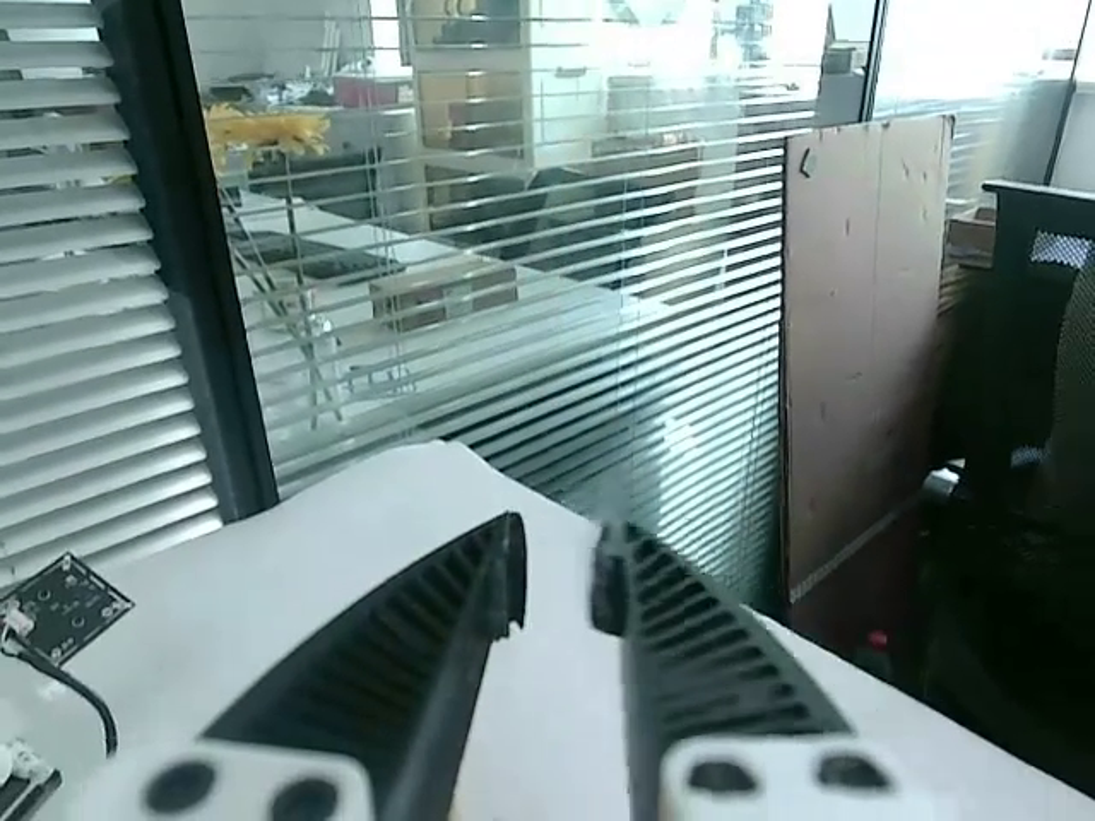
(1) Is the box near 428,295 small enough across to fit between gripper fingers set to 0.09 meters? Format: JSON
Solution: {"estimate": true}
(2) Versus the tall tan board near 864,187, is the box near 428,295 closer or farther in camera depth? Format: JSON
Solution: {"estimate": "closer"}
(3) Keeping the box near 428,295 where it is, which way must the tall tan board near 864,187 be moved to reach it, right or left? Format: JSON
Solution: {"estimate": "left"}
